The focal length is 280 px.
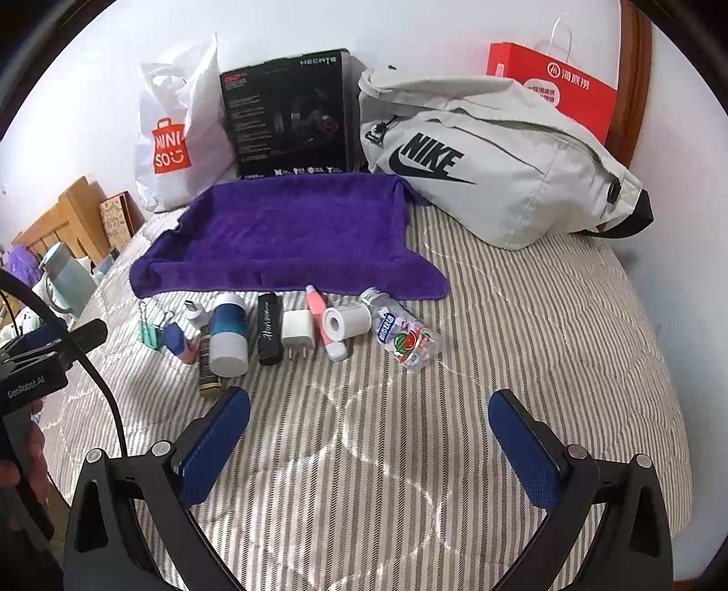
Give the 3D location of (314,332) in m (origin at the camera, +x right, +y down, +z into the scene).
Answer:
(-0.051, 0.021, 0.257)

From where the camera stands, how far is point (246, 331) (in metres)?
0.261

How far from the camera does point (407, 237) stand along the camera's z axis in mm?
347

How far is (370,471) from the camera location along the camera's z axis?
0.591 feet

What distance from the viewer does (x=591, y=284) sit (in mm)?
294

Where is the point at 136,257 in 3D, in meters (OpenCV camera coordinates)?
(-0.411, -0.092, 0.359)

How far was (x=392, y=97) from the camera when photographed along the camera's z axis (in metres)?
0.304

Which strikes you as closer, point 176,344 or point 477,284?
point 176,344

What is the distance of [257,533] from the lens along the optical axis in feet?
0.476

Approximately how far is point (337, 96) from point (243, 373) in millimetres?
408

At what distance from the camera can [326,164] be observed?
43.9 centimetres

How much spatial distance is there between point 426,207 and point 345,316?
251 millimetres

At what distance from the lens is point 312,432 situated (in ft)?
0.653

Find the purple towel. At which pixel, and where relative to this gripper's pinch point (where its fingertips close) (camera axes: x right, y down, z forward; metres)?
(291, 232), offset (-0.105, -0.139, 0.222)

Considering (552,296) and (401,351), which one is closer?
(401,351)

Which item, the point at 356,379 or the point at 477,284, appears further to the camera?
the point at 477,284

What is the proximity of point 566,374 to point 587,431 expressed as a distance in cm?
6.2

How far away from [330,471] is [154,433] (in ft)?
0.575
